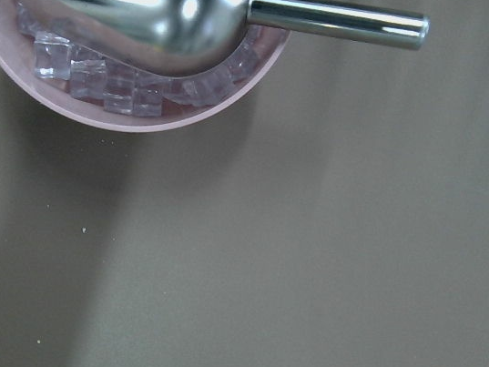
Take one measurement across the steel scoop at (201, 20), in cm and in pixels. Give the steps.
Physical size ≈ 22.7 cm
Opposite edges: (38, 20), (428, 20)
Apparent size = 428 - 38 = 390 px
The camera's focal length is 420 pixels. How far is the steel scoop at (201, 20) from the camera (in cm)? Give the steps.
Depth = focal length * physical size / apparent size = 420 * 22.7 / 390 = 24.4 cm
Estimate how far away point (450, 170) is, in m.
0.346
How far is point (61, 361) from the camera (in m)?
0.343
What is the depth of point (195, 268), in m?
0.344
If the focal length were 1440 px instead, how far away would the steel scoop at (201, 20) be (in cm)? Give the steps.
Depth = focal length * physical size / apparent size = 1440 * 22.7 / 390 = 83.8 cm
